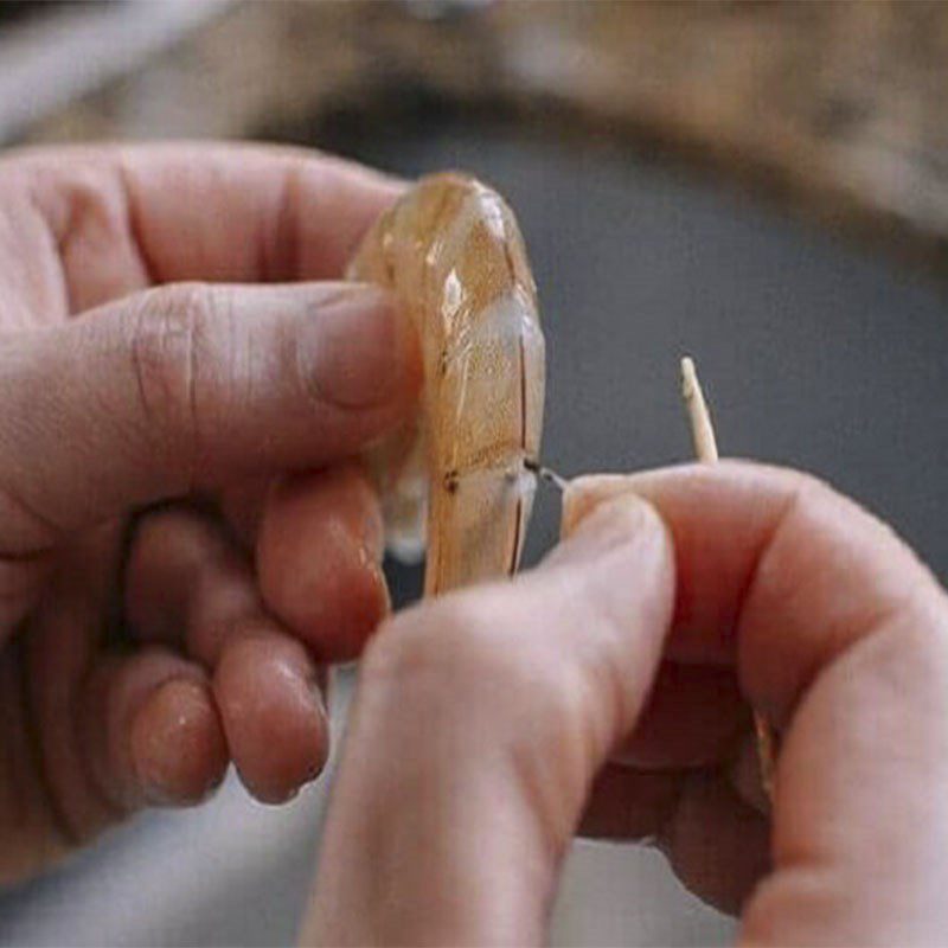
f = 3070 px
Which is closer: the spot at [23, 690], the toothpick located at [710, 455]? Reply in plain English.
The nearer to the camera, of the spot at [23, 690] and the toothpick located at [710, 455], is the toothpick located at [710, 455].
Assess if the spot at [726, 567] is at a larger distance from the camera than the spot at [120, 800]. Return a boolean.
false
I want to know how far the shrimp located at [465, 380] is from the camera. Report lengths in cm. Roughly is fine. Reply in plain English.
The shrimp located at [465, 380] lies at roughly 44cm from the camera.
Let me know the depth of the spot at [378, 308]. Report lengths in cm. Roughly is fine. Reply in plain English.
The spot at [378, 308] sits 48cm from the camera.
If I drew a straight line from the spot at [23, 690] to the shrimp located at [465, 380], how long would it be (cm)? Roughly is fine. Reply in plain English.
Measured point to point, the spot at [23, 690] and the shrimp located at [465, 380] are 16cm apart.
